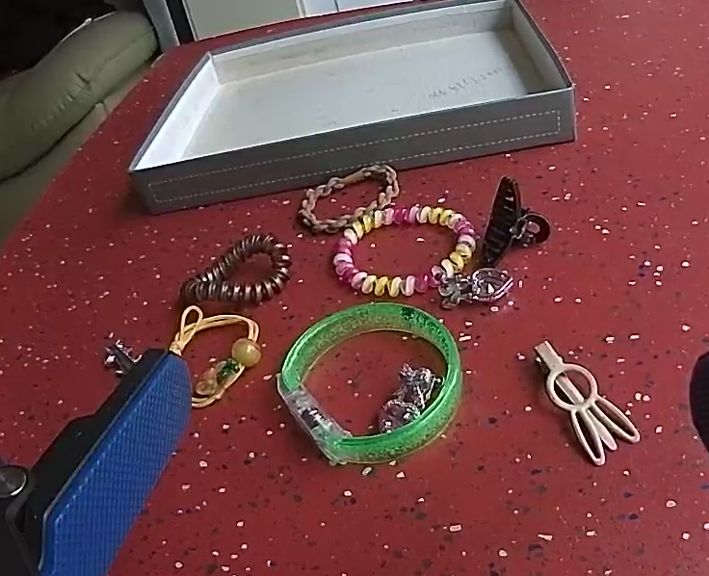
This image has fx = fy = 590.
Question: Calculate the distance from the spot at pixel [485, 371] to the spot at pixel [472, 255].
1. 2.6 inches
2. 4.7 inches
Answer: 1

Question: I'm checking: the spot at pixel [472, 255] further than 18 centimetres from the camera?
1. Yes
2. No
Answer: 1

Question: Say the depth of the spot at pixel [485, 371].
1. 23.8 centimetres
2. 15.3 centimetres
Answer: 1

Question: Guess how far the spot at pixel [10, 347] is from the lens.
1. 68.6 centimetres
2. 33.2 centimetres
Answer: 2

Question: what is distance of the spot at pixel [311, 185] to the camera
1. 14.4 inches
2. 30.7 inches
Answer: 1

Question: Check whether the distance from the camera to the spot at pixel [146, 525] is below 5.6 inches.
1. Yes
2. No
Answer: 2

